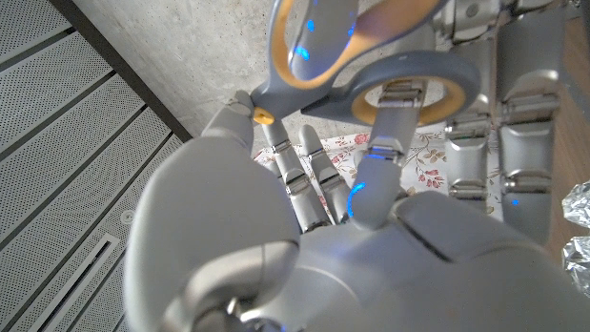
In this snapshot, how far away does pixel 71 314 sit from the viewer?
931 mm

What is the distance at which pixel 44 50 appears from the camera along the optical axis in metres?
0.902

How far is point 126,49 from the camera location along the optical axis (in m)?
1.075

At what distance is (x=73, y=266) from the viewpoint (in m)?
0.946

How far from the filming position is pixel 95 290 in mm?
1006

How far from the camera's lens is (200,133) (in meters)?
1.427

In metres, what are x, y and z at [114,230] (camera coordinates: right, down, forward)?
(-0.951, 0.313, 1.076)

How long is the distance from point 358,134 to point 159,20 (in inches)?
37.84

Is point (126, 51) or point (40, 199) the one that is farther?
point (126, 51)

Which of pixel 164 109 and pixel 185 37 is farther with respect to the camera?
pixel 164 109

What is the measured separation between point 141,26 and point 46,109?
53.1cm

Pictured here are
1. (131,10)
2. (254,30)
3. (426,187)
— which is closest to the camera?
(426,187)

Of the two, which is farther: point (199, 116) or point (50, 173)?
point (199, 116)

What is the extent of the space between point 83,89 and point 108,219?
1.974 ft

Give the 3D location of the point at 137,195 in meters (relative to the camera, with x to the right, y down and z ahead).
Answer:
(-0.893, 0.152, 1.167)

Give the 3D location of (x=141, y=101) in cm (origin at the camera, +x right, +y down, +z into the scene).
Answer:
(-89.1, -34.2, 120.9)

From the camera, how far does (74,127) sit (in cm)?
96.8

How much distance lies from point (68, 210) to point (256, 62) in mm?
1059

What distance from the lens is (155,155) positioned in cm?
126.1

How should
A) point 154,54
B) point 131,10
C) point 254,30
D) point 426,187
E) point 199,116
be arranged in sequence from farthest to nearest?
point 199,116
point 154,54
point 131,10
point 254,30
point 426,187

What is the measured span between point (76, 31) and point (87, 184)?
0.671 meters

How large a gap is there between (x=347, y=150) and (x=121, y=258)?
1.278 metres

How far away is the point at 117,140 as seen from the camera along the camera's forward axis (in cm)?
110.2
